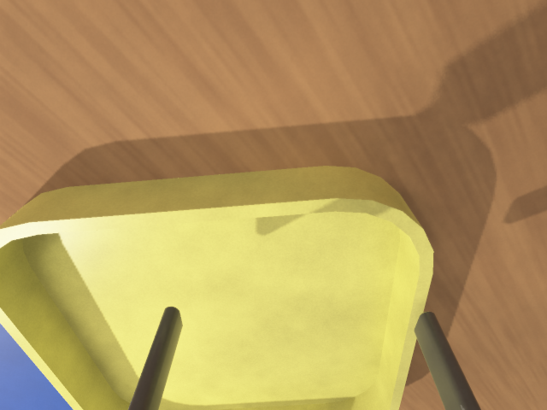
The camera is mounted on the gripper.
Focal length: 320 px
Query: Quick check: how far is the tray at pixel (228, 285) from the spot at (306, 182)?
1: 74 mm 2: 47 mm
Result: 1
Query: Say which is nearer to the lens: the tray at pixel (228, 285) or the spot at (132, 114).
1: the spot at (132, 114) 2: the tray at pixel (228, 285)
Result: 1
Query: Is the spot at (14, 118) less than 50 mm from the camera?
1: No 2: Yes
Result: 1
